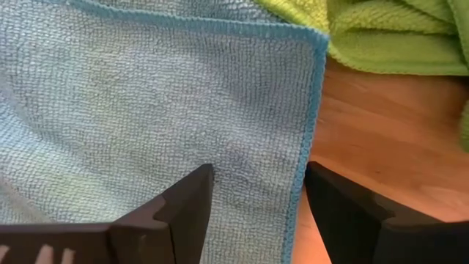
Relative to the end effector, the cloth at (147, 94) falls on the left.
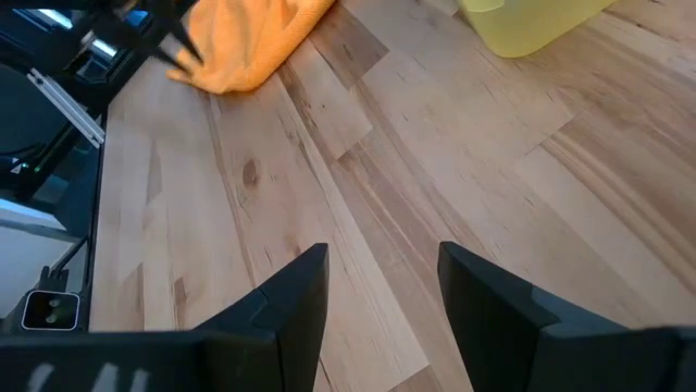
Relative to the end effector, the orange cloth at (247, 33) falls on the left.
